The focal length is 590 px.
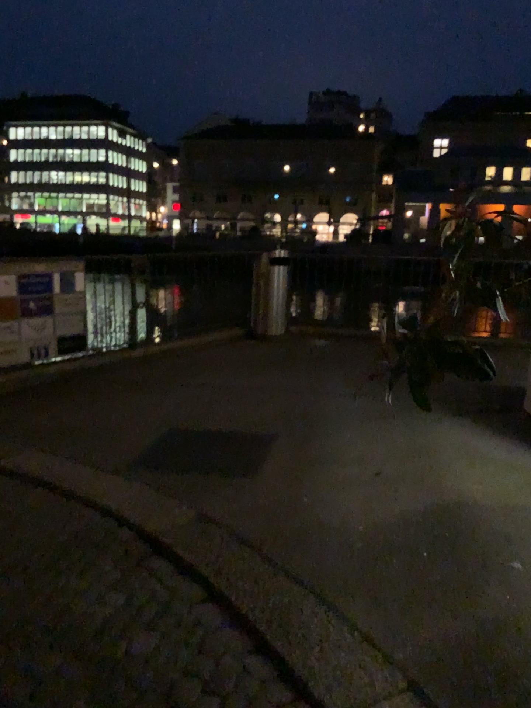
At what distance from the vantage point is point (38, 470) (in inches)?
141

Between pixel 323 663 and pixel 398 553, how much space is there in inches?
31.0

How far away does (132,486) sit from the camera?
336 centimetres

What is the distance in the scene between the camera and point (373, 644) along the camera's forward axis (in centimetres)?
204

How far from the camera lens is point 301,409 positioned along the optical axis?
481 centimetres

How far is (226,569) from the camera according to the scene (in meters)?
2.53

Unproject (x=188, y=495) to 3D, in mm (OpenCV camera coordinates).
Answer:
(-421, 821, 3244)

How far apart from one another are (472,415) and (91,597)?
321 cm

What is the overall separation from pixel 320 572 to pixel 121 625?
830 millimetres

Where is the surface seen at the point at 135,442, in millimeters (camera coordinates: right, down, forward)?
(-885, 661, 4039)

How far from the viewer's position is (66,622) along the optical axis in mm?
2160

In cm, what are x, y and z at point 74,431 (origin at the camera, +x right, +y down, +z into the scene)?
(-137, 62, 425)

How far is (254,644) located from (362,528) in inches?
37.5

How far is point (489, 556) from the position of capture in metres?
2.57

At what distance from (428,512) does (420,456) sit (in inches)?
30.3

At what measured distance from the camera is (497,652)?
1.98 meters

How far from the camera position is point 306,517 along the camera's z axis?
2980mm
